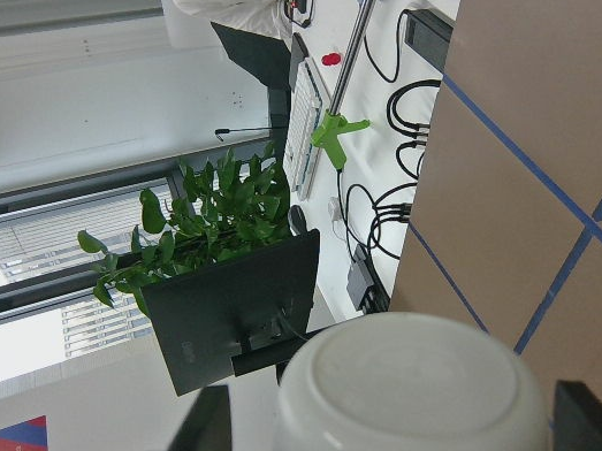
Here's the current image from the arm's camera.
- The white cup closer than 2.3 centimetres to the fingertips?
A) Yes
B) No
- A) Yes
